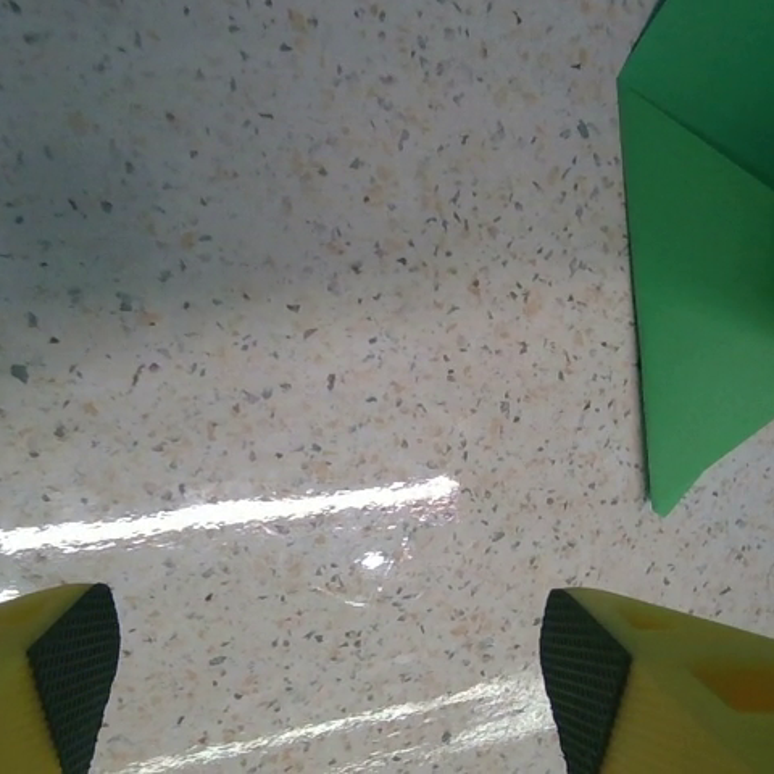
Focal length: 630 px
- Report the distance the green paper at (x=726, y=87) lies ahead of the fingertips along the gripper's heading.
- Approximately 13.6 cm.
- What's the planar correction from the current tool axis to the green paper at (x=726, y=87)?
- Go 11.5 cm right and 6.8 cm up.
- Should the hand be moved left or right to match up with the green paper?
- The green paper? right.
